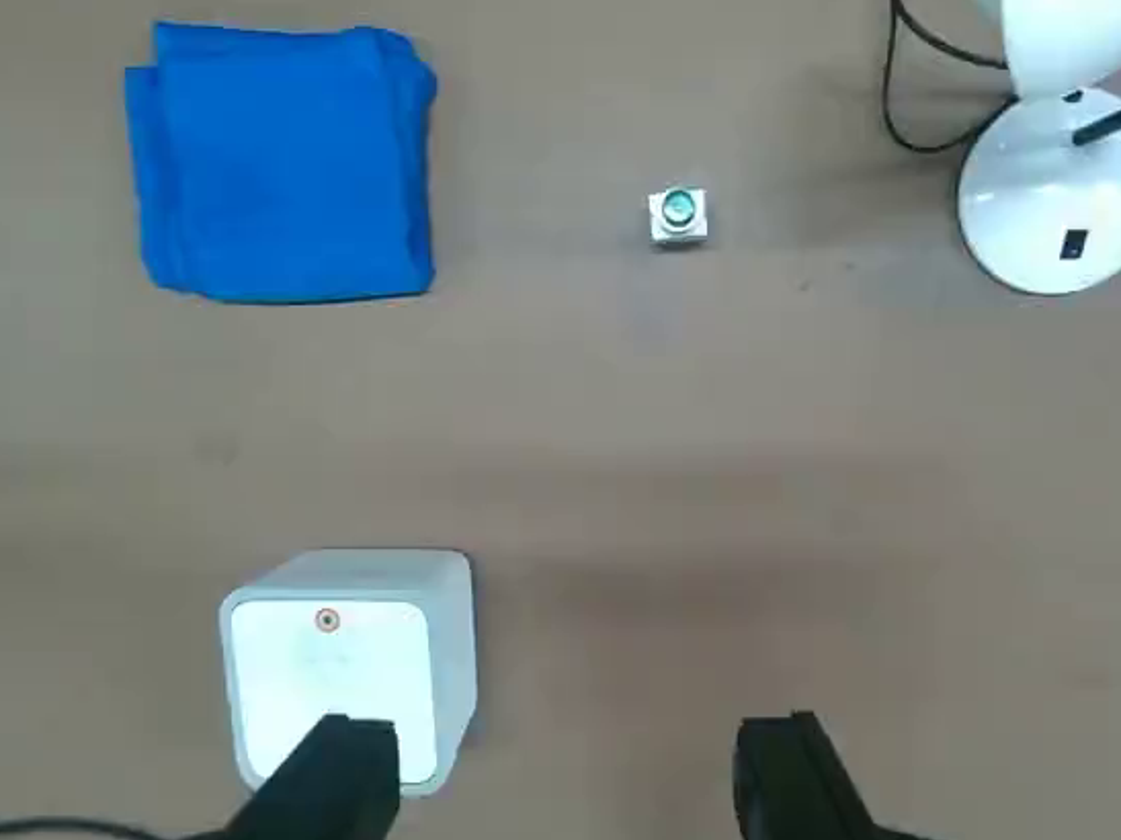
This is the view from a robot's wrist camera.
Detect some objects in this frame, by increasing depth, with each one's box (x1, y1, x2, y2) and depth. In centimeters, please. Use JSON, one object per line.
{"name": "small silver cube", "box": [648, 186, 709, 246], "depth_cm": 51.0}
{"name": "white plastic box", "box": [219, 549, 478, 795], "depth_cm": 51.5}
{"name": "blue folded cloth", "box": [125, 23, 437, 303], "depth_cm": 54.6}

